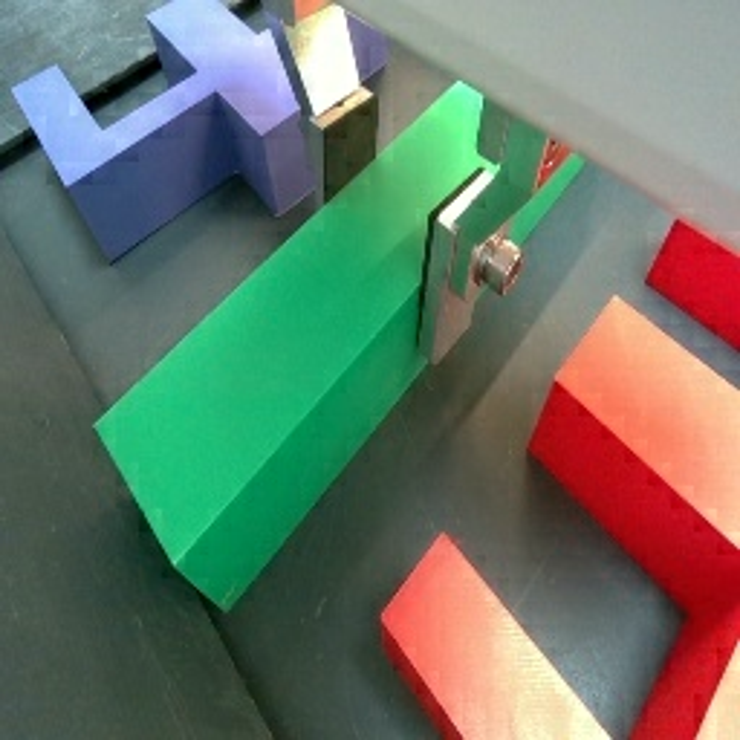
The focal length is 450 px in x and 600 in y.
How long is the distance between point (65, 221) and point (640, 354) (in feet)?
0.737

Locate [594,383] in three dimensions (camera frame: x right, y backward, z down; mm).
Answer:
(60, -115, 2)

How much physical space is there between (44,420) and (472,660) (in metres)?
0.126

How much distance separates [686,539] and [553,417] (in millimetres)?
36

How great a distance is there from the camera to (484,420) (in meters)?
0.146

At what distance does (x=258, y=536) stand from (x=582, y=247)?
0.473 feet

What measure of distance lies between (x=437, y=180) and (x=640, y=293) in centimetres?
8.4

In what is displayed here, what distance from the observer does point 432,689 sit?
0.289 ft

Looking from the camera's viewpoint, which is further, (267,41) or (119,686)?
(267,41)

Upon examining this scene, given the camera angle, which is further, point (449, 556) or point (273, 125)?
point (273, 125)

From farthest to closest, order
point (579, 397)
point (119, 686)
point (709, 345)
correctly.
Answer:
point (709, 345)
point (579, 397)
point (119, 686)

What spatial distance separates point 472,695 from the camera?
0.087 m

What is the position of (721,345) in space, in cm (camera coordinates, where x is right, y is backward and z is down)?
(12.3, -15.3, -0.7)

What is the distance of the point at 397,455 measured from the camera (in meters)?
0.142

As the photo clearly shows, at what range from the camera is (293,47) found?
0.367ft

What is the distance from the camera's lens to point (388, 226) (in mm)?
133

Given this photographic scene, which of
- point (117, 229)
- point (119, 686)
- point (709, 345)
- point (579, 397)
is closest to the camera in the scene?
point (119, 686)

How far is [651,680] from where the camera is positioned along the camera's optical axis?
11.2 centimetres

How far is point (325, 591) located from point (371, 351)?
0.052 meters

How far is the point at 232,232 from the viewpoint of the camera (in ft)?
0.621

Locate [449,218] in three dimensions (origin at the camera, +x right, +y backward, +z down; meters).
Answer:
(0.021, -0.106, -0.027)

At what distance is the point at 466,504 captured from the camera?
13.4 centimetres

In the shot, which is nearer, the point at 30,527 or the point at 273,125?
the point at 30,527
